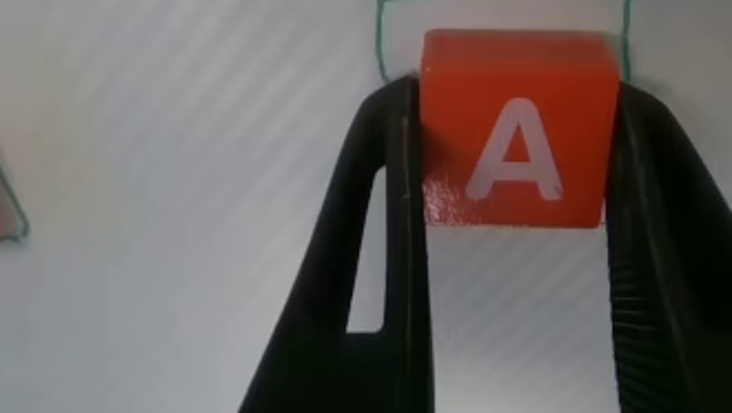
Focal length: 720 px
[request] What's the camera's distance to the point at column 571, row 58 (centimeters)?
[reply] 10.4 cm
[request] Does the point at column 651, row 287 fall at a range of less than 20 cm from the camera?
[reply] yep
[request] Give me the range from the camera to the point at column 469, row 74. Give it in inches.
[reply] 4.1 in
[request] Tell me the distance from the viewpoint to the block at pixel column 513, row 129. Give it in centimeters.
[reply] 10.6 cm
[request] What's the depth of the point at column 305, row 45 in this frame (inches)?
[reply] 4.7 in
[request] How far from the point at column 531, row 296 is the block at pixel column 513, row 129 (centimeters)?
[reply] 4.8 cm
